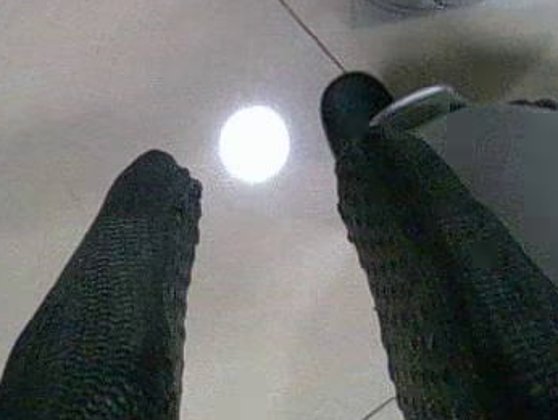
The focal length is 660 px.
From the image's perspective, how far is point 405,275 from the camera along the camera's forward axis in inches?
3.09

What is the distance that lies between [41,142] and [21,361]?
23.95 inches

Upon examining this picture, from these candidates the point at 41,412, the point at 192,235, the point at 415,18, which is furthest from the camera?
the point at 415,18

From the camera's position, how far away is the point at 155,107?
24.19 inches

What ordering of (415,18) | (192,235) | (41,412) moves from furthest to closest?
(415,18)
(192,235)
(41,412)

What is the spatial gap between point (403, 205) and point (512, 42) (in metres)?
0.57

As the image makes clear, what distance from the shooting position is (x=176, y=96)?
2.006 feet

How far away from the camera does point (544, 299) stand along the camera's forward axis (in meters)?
0.07

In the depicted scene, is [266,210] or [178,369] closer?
[178,369]

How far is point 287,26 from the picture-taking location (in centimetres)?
59.3

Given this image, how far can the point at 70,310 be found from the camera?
6.5 centimetres

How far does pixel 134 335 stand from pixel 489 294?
0.04 m

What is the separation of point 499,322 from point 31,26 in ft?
2.04

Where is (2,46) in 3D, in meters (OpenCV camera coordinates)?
(-0.272, -0.160, 0.603)

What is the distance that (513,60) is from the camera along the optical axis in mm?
602

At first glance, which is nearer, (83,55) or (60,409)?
(60,409)

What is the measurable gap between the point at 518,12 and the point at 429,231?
0.58 metres

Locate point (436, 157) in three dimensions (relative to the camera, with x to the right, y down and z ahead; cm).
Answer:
(2.1, -0.7, 8.9)

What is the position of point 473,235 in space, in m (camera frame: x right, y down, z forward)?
(0.021, 0.003, 0.074)

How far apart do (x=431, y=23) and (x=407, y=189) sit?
0.55m

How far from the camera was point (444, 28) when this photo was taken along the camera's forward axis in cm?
59.5

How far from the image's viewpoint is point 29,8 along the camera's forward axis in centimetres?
59.4

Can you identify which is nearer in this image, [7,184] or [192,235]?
[192,235]
